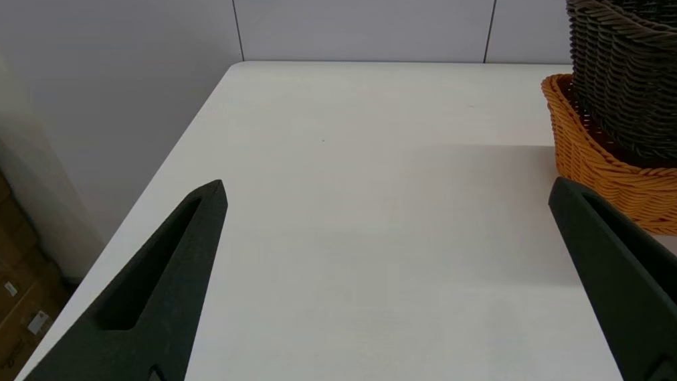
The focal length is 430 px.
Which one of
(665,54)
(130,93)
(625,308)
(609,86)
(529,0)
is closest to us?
(625,308)

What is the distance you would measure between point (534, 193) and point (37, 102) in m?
0.815

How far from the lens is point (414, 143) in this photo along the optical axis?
0.504m

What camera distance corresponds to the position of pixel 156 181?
45.2 cm

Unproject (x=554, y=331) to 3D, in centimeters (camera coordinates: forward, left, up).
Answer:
(30.7, -16.1, -10.5)

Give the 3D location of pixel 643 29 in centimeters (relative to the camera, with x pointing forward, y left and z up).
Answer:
(29.0, -21.2, 11.1)

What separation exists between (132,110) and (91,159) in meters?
0.162

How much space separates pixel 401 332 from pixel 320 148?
24.9cm

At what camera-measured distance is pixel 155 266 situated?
8.9cm

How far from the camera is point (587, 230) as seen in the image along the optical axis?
10.2 centimetres

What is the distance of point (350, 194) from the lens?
434mm

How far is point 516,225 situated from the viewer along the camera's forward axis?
0.396 metres

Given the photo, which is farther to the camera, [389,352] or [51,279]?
[51,279]

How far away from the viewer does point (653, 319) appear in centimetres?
7.8

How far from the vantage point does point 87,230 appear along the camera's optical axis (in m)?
1.042

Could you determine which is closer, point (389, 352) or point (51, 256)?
point (389, 352)

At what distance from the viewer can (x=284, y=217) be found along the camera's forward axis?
1.337 ft

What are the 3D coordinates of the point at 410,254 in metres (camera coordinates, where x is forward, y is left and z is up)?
(0.369, -0.063, -0.056)

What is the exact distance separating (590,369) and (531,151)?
0.896 feet

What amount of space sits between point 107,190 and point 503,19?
31.48 inches

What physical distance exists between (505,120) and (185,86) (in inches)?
20.01

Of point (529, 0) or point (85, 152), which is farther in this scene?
point (85, 152)

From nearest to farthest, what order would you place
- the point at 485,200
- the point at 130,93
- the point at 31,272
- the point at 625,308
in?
the point at 625,308
the point at 485,200
the point at 130,93
the point at 31,272
